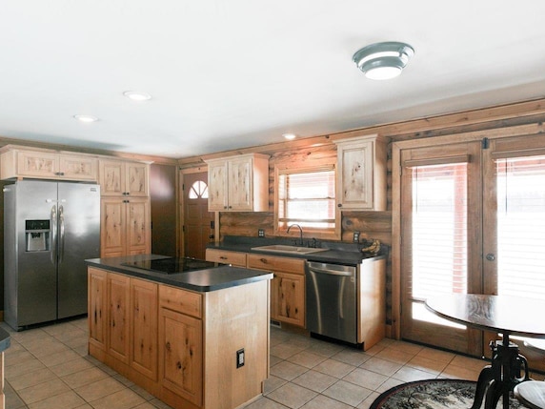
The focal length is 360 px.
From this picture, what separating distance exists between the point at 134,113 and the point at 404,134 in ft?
9.21

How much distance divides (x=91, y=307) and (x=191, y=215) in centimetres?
310

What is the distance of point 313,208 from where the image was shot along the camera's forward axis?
4.64 metres

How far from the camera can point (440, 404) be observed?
2.51 metres

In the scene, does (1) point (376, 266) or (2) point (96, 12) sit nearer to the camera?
(2) point (96, 12)

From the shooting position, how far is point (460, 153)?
11.3ft

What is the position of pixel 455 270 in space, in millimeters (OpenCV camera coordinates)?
(1802, 646, 3449)

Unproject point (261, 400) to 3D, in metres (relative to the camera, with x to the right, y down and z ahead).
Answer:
(-0.08, 1.44, 2.60)

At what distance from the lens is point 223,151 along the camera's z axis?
5786mm

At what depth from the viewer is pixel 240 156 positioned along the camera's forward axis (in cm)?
499

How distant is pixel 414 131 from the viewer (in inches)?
147

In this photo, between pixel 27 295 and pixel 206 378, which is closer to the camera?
pixel 206 378

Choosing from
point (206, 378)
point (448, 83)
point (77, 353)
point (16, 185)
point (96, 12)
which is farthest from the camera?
point (16, 185)

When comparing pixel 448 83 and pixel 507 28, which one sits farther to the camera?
pixel 448 83

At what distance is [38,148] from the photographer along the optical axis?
182 inches

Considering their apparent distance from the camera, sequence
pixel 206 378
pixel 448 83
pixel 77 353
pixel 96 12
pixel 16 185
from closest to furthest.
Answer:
pixel 96 12 → pixel 206 378 → pixel 448 83 → pixel 77 353 → pixel 16 185

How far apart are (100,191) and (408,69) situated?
4252mm

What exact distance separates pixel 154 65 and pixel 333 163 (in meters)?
2.55

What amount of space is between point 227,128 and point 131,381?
2.75 m

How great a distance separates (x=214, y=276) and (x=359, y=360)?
1.74 metres

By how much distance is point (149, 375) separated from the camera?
2.71m

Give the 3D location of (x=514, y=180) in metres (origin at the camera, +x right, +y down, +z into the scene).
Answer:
(2.16, -0.21, 3.14)

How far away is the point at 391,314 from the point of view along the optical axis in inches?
154
